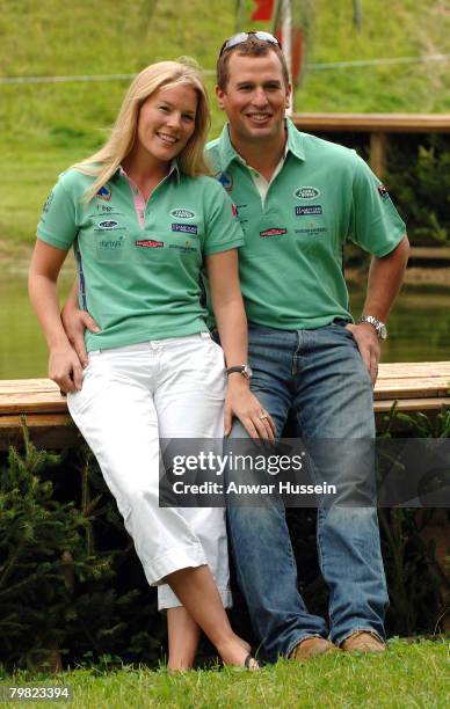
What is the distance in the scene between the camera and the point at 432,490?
367 inches

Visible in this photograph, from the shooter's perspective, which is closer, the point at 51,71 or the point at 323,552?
the point at 323,552

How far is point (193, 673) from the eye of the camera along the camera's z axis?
7.37m

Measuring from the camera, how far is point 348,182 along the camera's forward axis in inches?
355

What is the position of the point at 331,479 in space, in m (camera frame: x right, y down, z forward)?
(0.27, 0.32, 8.35)

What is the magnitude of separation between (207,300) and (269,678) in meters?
1.97

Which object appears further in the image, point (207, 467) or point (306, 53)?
point (306, 53)

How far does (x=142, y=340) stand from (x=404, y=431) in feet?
4.35

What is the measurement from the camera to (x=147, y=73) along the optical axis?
8.62 meters

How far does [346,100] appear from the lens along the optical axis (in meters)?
37.7

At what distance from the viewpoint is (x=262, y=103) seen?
8.82 metres

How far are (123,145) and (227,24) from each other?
32548 mm

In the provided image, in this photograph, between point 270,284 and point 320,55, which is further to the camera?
point 320,55

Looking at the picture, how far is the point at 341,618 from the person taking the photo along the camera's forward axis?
7.78 meters

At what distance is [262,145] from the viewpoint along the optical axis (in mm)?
8922

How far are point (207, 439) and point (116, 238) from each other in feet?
1.96

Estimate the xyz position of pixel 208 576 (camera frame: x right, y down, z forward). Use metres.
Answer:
(-0.04, 0.54, 7.84)

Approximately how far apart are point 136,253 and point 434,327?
9805 millimetres

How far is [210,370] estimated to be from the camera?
8.43m

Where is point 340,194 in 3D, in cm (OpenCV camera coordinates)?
(32, -45, 902)

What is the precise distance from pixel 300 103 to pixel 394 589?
27719 mm
